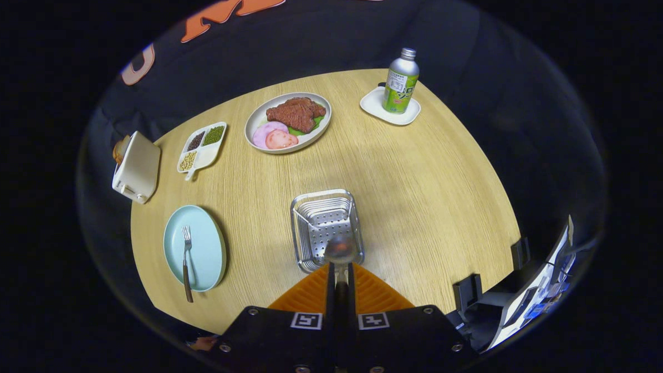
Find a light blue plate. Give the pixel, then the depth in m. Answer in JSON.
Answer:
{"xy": [204, 246], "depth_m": 0.282}

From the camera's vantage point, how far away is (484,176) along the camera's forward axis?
0.964 ft

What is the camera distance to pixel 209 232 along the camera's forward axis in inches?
11.46

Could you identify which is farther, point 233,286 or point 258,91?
point 258,91

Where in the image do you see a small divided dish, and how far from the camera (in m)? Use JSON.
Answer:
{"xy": [202, 147], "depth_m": 0.389}

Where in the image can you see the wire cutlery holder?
(327, 230)

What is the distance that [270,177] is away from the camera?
1.118 feet

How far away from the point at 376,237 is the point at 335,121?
0.295 m

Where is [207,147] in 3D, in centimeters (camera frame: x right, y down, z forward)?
(-33.0, -12.1, 38.7)

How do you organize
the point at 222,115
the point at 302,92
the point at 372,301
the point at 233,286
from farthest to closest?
1. the point at 222,115
2. the point at 302,92
3. the point at 233,286
4. the point at 372,301

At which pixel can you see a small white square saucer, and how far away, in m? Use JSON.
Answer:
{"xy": [375, 104], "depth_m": 0.400}

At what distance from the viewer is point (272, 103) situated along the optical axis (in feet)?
1.363

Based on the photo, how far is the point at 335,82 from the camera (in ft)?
1.559

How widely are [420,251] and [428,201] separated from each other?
0.333 ft

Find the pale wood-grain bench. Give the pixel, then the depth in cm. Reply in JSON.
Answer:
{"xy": [427, 195], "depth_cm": 29.2}

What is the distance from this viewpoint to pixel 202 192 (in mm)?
348

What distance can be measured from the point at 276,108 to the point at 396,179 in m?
0.331

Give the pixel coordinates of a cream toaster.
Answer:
[137,167]

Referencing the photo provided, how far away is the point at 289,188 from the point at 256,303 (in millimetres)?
257

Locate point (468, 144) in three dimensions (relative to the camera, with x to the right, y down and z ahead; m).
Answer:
(0.322, -0.118, 0.332)

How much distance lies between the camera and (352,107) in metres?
0.410

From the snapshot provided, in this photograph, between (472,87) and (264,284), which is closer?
(264,284)

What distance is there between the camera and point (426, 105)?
396 mm
